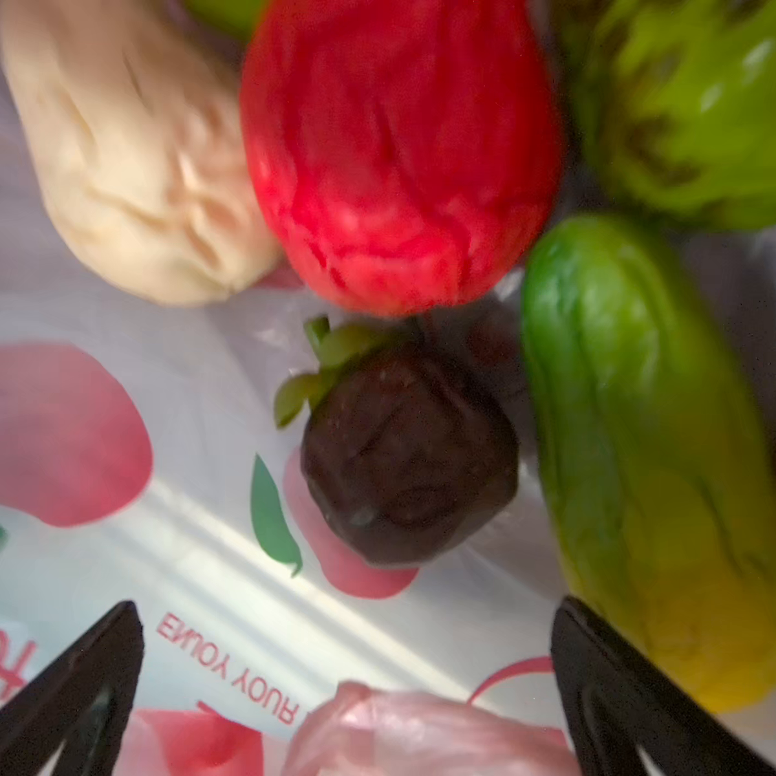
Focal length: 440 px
If arms enter from the left and right edges of the photo and the nearer arm always does the grasp, should the left arm take the long green-to-yellow fruit at pixel (627, 408)? no
To drag a cursor across this photo from the green fruit at pixel (743, 106) to the wrinkled red round fruit at pixel (403, 127), which way would you move the mouse, right or left? left
From the camera's view, is it untrue that the long green-to-yellow fruit at pixel (627, 408) is not to the left of the wrinkled red round fruit at pixel (403, 127)? no
After a quarter turn clockwise of the image, which of the long green-to-yellow fruit at pixel (627, 408) or the green fruit at pixel (743, 106) lies closer to the right edge? the green fruit
